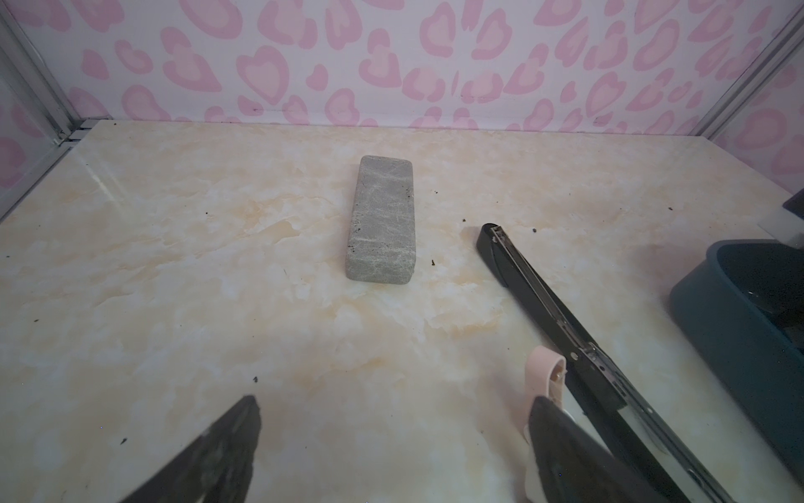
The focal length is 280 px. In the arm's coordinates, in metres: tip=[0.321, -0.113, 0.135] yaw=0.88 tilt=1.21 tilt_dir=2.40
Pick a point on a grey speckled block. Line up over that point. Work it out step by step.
Grey speckled block: pixel (381, 248)
Spot straight below the gripper: (366, 470)
Gap right in the image: about 0.005 m
Gap up in the image: about 0.153 m
Image right, in the arm's axes = (cos(yaw), sin(yaw)) = (cos(0.88), sin(0.88)) = (0.637, 0.771)
Image up, in the arm's axes = (-sin(yaw), cos(yaw)) = (-0.771, 0.637)
Move = gap right * image right + gap up * image up = 0.005 * (0.637, 0.771) + 0.153 * (-0.771, 0.637) = (-0.115, 0.101) m
Goal = tip + move = (0.321, -0.113) + (-0.115, 0.101) = (0.206, -0.012) m
Length of the move = sqrt((-0.115)^2 + 0.101^2) = 0.153 m
Already lined up (within 0.02 m)? 0.153 >= 0.02, so no
